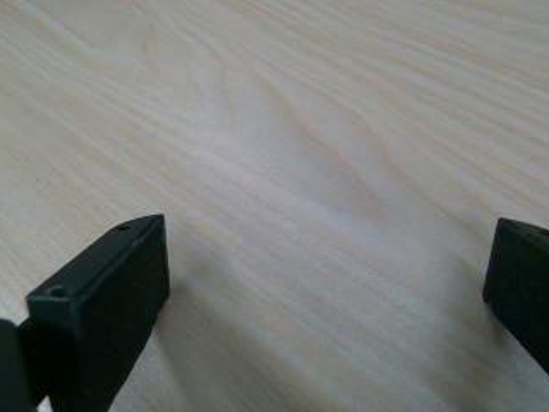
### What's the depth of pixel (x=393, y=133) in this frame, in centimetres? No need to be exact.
Somewhere near 13 centimetres.

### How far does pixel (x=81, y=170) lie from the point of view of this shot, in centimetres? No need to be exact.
The depth is 12 centimetres.

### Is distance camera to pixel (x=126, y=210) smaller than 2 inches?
no

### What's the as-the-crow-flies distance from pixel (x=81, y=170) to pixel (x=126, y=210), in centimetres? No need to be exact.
Straight line: 2 centimetres.

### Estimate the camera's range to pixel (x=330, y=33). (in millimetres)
Depth: 150 millimetres.

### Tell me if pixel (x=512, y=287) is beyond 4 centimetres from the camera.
yes

